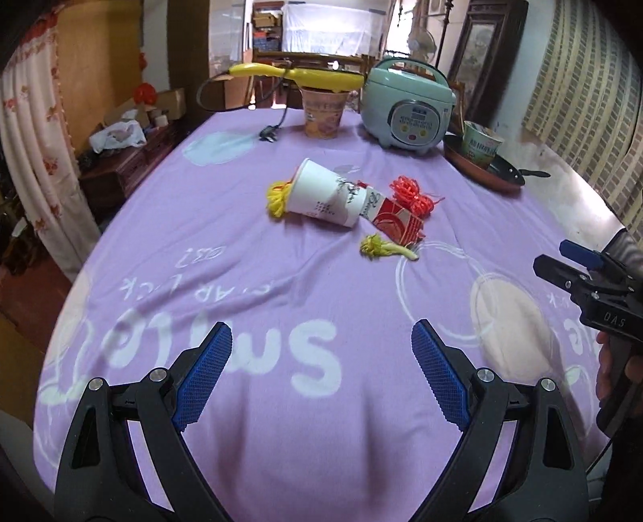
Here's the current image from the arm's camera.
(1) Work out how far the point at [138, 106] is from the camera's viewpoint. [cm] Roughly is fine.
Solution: 122 centimetres.
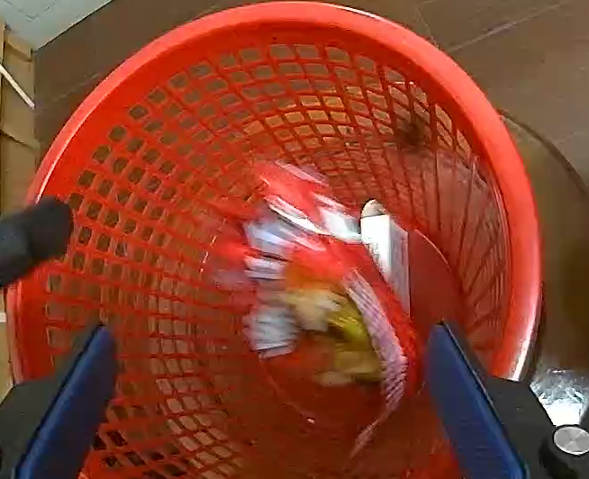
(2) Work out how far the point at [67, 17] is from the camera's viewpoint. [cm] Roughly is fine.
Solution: 108 centimetres.
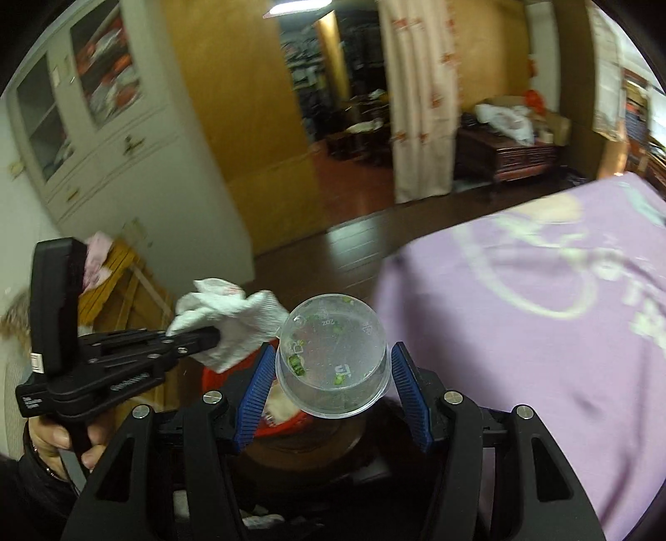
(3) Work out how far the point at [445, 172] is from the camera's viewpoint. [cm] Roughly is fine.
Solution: 166 centimetres.
